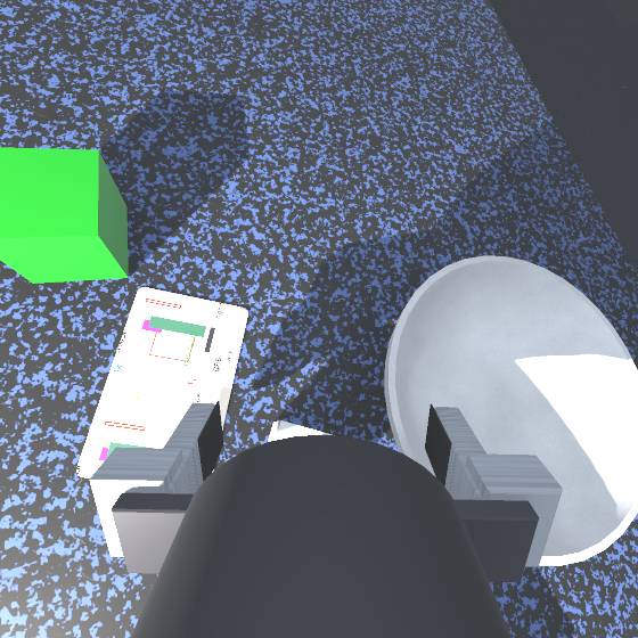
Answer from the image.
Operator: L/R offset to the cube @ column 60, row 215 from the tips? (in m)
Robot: 0.101 metres to the left, more or less.
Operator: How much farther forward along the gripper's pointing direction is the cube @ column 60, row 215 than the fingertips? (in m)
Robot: About 0.020 metres.
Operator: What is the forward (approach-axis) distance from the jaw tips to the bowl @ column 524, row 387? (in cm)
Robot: About 5.6 centimetres along the axis.
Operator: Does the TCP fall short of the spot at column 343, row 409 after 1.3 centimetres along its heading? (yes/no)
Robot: Yes
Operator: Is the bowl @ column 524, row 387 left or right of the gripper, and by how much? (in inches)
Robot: Maybe 4.4 inches to the right.
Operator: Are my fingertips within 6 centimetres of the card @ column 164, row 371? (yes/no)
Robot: No
